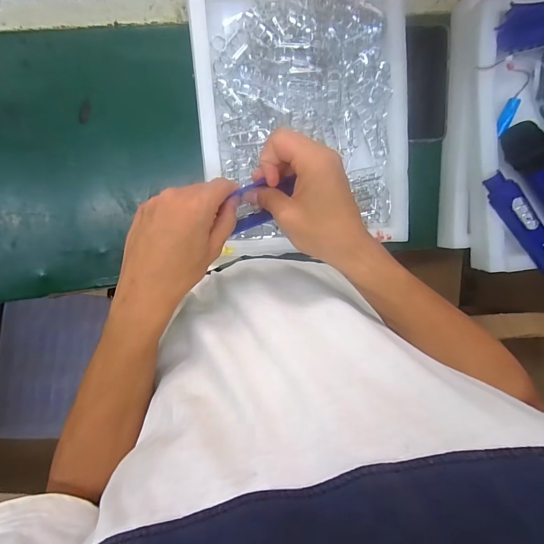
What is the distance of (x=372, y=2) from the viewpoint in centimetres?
45.8

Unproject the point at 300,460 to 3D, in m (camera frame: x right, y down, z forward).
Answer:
(0.014, 0.094, 0.181)

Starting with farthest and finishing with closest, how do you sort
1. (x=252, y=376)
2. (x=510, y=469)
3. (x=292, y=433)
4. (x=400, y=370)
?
(x=252, y=376), (x=400, y=370), (x=292, y=433), (x=510, y=469)

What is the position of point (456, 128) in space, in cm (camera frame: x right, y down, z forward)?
(26.8, -21.0, 51.6)

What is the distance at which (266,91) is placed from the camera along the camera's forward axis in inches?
18.14

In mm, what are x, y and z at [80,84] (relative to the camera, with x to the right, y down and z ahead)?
(-257, -252, 445)

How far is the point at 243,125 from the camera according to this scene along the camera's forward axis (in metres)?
0.459

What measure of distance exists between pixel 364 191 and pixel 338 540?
44.3cm

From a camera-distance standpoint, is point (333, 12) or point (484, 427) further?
point (333, 12)

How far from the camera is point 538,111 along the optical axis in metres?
0.482

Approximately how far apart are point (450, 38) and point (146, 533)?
2.140 feet

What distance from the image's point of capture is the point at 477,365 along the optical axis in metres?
0.317

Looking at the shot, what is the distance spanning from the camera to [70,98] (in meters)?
0.445

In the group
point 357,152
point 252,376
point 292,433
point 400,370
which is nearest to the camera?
point 292,433

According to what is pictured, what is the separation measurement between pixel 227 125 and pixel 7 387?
1.047 m

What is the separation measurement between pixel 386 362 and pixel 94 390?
232mm

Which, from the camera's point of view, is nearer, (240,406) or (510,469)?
(510,469)

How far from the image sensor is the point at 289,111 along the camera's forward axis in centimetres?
47.2

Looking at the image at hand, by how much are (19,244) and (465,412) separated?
54.3cm

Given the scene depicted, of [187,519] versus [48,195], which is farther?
[48,195]

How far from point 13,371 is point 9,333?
0.116m

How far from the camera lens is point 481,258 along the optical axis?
1.699 feet

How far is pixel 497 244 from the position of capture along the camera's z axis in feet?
1.622
